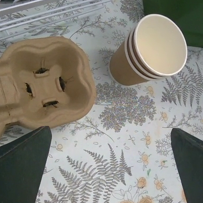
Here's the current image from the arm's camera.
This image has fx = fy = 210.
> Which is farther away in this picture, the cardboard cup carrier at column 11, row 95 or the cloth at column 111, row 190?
the cloth
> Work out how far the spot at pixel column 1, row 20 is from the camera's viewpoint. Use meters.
0.318 m
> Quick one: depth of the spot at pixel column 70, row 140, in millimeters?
327 mm
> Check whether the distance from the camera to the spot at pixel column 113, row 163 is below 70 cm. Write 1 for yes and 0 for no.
1
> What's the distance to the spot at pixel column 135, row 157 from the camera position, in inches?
14.4 in
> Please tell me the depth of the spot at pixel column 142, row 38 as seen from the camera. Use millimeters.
269 mm
